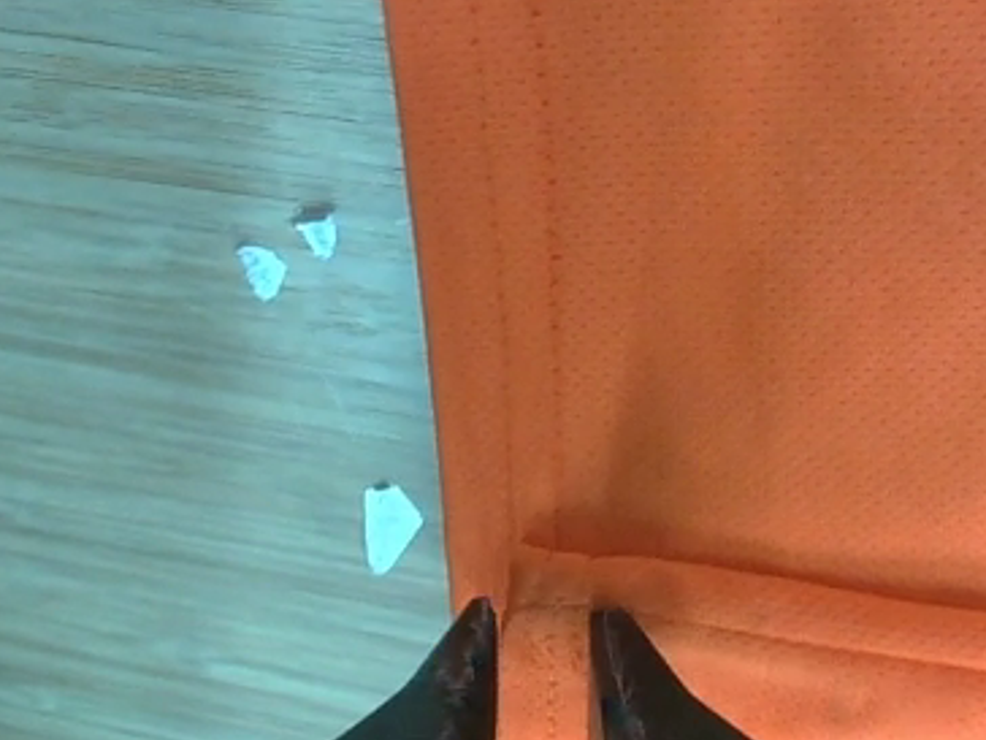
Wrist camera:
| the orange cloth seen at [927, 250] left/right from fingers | Right by 45 millimeters. |
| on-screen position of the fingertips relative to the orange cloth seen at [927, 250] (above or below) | Below. |
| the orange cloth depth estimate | 122 millimeters. |
